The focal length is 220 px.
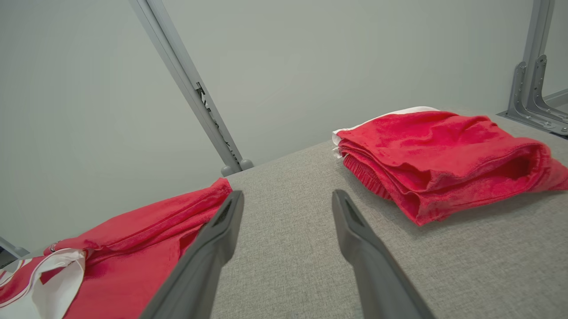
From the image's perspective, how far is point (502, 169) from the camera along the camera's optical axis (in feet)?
0.50

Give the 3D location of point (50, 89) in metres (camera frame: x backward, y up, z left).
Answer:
(-0.552, 0.188, 0.615)

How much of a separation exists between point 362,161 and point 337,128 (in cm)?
50.3

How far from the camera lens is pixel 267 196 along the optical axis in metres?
0.28

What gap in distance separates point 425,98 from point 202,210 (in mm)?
697

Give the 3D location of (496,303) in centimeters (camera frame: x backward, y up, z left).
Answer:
(-11.8, -8.3, -12.5)

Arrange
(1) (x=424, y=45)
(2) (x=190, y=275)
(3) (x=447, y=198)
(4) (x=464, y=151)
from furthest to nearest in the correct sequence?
(1) (x=424, y=45) → (4) (x=464, y=151) → (3) (x=447, y=198) → (2) (x=190, y=275)

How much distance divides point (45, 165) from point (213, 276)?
0.93 metres

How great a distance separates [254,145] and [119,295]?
518mm

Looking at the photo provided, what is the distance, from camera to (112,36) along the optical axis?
513 millimetres

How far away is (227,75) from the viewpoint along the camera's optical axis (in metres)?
0.58

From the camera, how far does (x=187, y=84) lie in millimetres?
587

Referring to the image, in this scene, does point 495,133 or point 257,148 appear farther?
point 257,148

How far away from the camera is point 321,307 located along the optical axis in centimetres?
15.0

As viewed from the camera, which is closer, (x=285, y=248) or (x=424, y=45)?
(x=285, y=248)

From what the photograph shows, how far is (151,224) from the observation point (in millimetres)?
266

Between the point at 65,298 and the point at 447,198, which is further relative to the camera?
the point at 65,298

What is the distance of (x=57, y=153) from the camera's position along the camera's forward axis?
0.64 meters

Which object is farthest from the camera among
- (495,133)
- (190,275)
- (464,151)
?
(495,133)

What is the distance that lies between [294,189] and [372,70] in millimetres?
491

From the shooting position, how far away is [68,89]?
21.96 inches

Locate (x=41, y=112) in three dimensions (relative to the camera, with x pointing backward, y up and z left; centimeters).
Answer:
(-57.7, 13.2, 66.9)

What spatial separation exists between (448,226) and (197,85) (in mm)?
612
